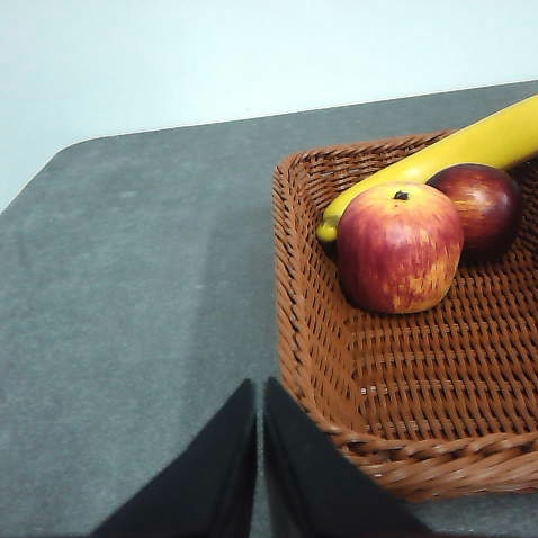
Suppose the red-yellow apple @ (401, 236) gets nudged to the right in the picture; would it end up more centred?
no
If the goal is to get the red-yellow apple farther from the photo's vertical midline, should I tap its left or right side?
left
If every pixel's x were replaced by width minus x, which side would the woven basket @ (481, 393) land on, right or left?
left
